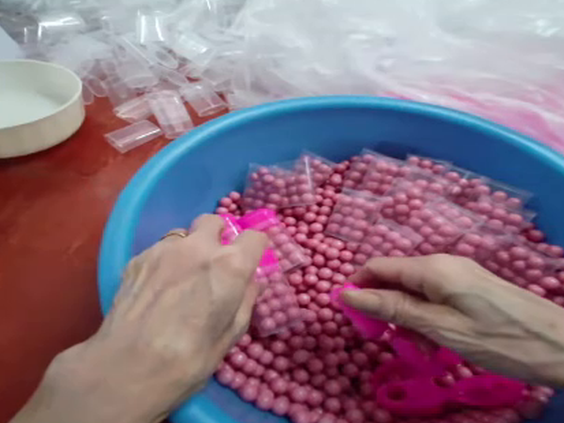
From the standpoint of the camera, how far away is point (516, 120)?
1.057 feet

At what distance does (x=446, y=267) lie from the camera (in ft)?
0.70

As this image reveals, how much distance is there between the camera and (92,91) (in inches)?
19.54

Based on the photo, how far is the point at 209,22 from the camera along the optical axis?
48.2 cm

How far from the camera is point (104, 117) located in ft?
1.58

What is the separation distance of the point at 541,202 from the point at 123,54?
496 mm

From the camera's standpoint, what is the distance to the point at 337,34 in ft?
1.12

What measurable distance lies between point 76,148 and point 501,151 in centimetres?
41.6

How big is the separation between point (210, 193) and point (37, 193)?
0.19m

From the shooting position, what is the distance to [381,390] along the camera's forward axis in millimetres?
276

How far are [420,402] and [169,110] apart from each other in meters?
0.42

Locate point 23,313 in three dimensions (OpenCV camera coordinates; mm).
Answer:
(-202, 103, 349)

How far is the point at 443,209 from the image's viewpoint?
324mm

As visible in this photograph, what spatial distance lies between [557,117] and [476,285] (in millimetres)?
203

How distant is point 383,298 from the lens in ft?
0.77

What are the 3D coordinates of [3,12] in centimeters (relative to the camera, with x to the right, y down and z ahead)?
(-41.0, -38.7, 56.9)

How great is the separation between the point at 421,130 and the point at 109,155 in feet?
1.05

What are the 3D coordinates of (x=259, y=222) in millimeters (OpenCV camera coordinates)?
(-19, 9, 343)
